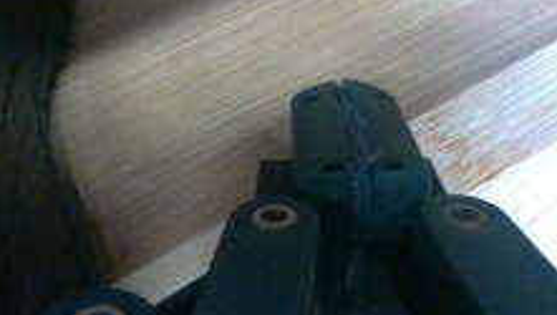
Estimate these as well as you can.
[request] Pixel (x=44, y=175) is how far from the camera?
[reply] 10.7 cm
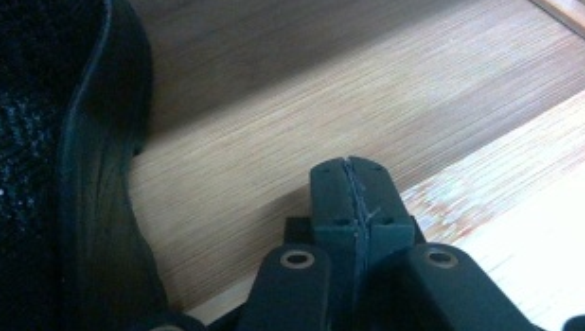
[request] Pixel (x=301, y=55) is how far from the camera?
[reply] 15.7 cm
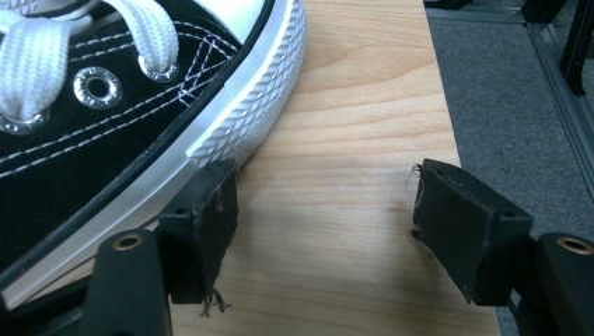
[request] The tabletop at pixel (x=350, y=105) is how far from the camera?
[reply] 13.4 cm
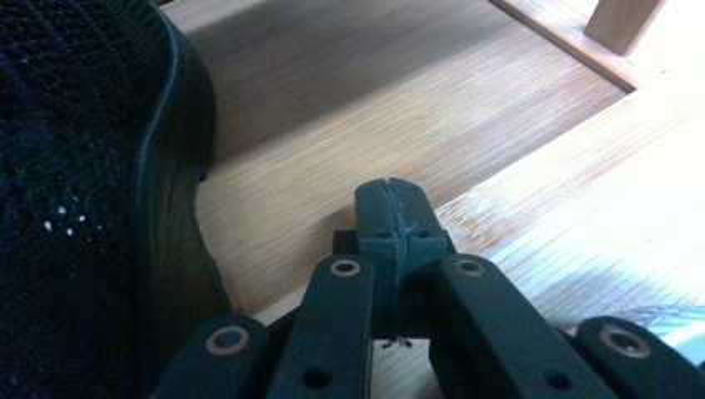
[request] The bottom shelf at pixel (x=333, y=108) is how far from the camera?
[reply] 15.1 cm
